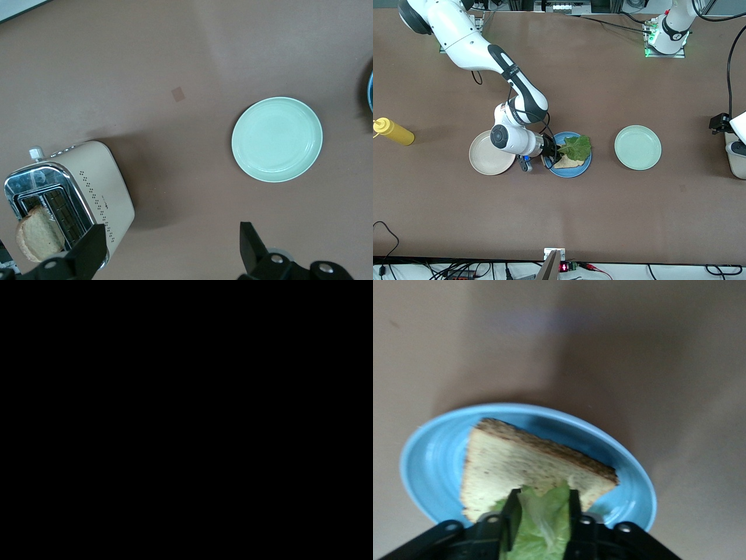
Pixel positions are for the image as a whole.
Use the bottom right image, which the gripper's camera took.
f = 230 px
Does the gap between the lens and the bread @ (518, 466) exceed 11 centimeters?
Yes
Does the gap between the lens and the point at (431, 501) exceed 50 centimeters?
No
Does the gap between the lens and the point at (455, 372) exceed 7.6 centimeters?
Yes
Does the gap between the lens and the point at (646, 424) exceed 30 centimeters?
No
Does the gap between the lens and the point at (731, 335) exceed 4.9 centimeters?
Yes
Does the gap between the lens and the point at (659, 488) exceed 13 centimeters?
Yes
